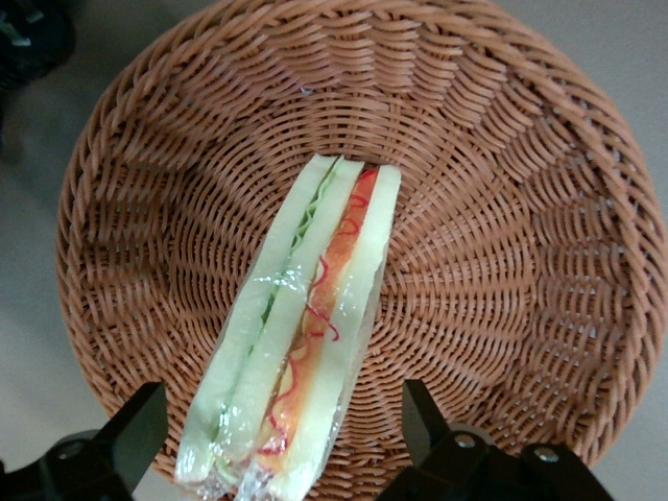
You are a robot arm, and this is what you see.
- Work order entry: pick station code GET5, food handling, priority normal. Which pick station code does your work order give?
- Station code GET5
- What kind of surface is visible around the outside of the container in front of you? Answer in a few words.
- A plain grey surface
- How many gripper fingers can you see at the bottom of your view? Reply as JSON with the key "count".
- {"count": 2}
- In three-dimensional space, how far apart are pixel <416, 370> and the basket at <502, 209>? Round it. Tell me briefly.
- Close to 10 centimetres.
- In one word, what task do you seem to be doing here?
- Grasping
